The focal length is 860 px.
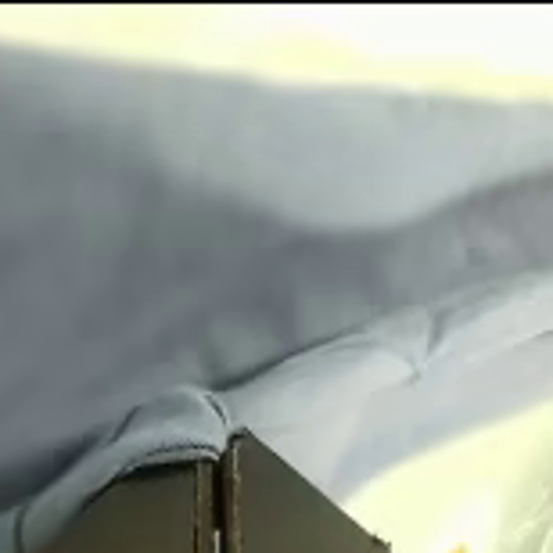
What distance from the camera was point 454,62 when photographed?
1.074ft

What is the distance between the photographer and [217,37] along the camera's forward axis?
0.24 m

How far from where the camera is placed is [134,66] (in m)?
0.22

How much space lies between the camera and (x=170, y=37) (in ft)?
0.75

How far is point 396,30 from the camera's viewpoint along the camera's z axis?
0.974 feet

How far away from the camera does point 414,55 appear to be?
1.013 ft
